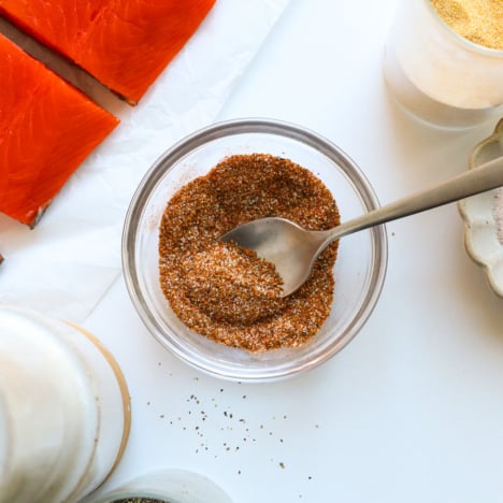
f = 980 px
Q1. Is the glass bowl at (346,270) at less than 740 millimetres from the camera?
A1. yes

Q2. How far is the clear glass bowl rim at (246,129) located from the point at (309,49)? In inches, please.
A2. about 2.0 inches

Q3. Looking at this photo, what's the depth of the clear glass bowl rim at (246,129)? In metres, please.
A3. about 0.429 metres

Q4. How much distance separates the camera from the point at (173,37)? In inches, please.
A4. about 17.6 inches

